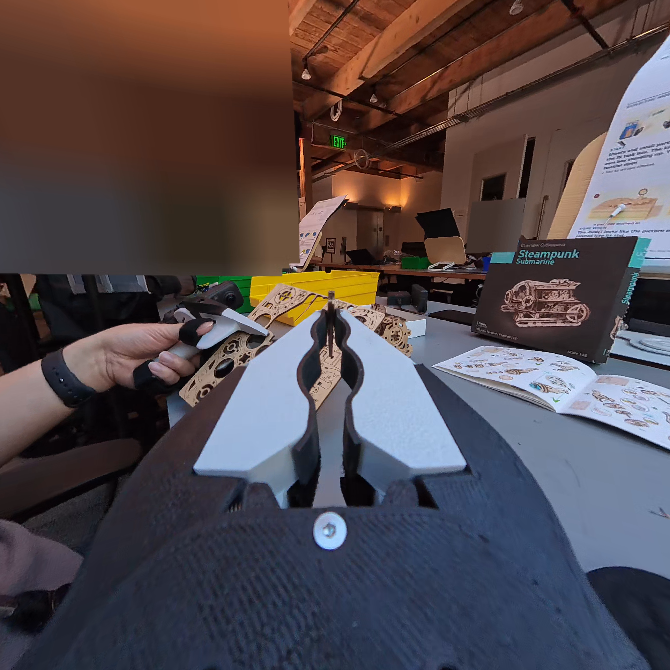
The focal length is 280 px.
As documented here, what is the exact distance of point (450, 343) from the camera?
1.667 feet

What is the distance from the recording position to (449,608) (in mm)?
42

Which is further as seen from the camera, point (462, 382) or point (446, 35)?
point (446, 35)

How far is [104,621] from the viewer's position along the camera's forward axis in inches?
1.59

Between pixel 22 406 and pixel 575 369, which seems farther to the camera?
pixel 575 369

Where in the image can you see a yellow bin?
[315, 286]

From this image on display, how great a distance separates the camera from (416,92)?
4.617m

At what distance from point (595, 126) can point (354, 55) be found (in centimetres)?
322.6

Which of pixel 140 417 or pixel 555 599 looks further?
pixel 140 417

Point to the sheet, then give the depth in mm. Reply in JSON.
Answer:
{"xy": [232, 353], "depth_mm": 313}

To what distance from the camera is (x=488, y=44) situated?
3673 millimetres

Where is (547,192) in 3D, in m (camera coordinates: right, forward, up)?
(2.997, 3.961, 2.004)

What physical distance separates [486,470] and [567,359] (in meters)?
0.431

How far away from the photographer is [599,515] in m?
0.182

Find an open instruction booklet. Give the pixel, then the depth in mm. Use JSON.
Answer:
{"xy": [543, 380], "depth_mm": 333}

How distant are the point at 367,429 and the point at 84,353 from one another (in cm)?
37.2

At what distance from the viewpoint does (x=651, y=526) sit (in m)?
0.174

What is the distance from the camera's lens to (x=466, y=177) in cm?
485.7

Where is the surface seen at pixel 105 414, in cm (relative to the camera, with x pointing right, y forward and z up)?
(-85.0, 104.3, -29.6)

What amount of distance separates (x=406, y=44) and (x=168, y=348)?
15.083ft
